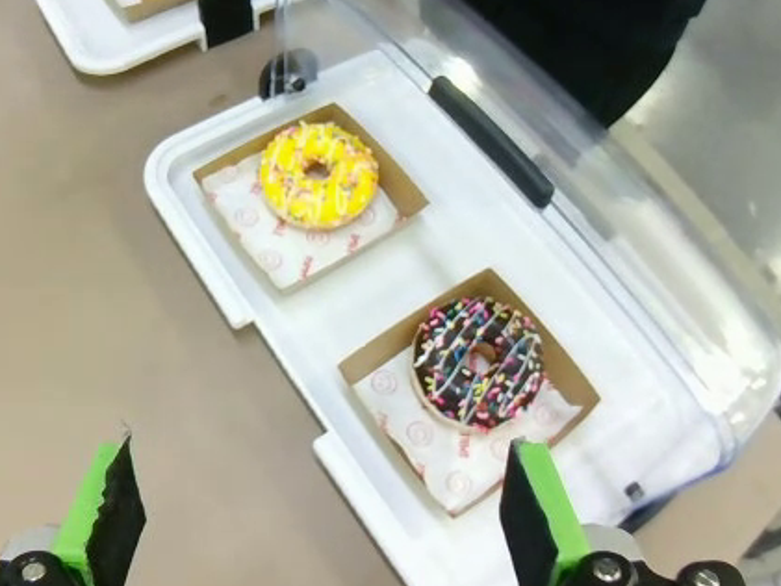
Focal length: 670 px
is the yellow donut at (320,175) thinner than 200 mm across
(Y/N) Y
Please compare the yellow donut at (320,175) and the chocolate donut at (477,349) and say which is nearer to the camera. chocolate donut
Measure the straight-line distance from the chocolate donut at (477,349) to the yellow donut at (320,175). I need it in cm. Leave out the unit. 18.6
